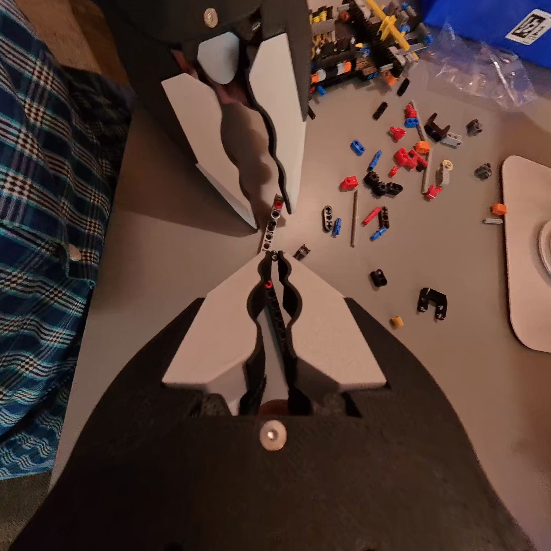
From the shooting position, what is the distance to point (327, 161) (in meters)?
0.221

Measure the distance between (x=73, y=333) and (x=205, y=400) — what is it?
145 millimetres

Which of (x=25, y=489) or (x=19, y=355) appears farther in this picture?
(x=25, y=489)

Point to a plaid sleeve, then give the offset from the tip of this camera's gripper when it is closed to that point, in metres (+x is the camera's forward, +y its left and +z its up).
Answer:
(44, 208), offset (-0.054, 0.098, 0.013)

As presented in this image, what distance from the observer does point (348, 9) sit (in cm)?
24.4

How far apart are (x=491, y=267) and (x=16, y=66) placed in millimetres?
385

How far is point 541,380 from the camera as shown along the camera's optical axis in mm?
234

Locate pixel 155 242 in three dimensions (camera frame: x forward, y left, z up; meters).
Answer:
(0.173, 0.089, 0.025)

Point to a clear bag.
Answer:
(483,74)

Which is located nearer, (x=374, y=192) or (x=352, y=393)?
(x=352, y=393)

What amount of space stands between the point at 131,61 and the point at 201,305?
124mm

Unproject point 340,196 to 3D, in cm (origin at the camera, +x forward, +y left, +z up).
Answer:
(21.8, -6.1, 7.5)

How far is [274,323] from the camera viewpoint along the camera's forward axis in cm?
17.6

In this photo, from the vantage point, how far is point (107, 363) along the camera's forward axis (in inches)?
5.99

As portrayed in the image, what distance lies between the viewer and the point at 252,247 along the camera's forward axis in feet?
0.621

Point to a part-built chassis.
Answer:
(364, 44)

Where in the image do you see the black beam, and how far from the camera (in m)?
[275, 316], 0.178 m

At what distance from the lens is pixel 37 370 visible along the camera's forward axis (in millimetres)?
137

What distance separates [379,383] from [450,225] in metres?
0.251

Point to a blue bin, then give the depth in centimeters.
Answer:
(477, 21), 28.2 centimeters

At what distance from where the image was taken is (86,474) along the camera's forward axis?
1.83 inches

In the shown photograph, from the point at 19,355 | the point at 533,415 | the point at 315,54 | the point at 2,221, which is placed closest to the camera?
the point at 2,221
